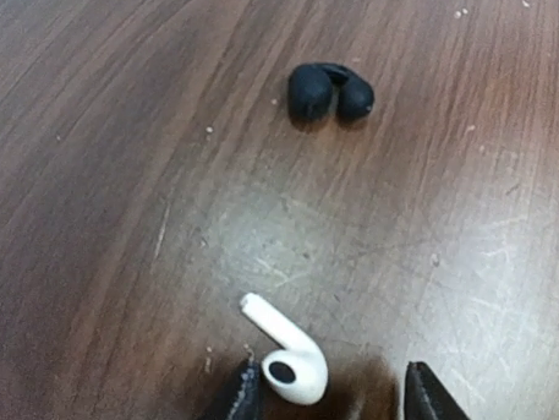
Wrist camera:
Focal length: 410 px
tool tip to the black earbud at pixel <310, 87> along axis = 2.2 inches
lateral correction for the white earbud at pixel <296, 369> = 0.4 inches left
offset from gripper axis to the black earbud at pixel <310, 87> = 0.3 inches left and 2.3 inches up
